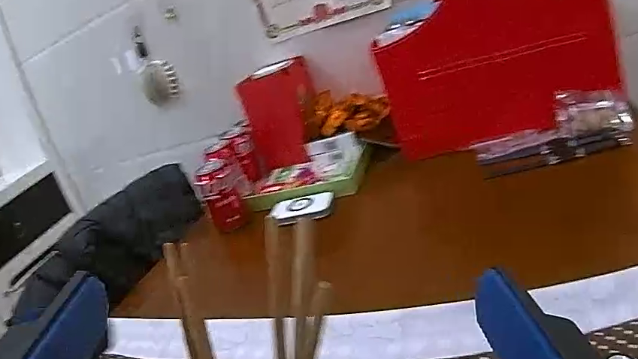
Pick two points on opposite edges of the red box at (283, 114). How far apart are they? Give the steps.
Actual span ≈ 13.0 cm
Edges: (250, 125), (312, 105)
Apparent span = sqrt((312 - 250)^2 + (125 - 105)^2) = 65 px
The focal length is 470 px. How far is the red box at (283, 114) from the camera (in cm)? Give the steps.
Distance = focal length * actual span / apparent span = 470 * 13.0 / 65 = 94.0 cm
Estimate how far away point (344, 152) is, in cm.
84.2
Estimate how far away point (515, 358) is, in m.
0.09
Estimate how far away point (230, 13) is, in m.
0.98
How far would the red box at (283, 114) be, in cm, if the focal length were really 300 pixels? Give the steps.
Distance = focal length * actual span / apparent span = 300 * 13.0 / 65 = 60.0 cm
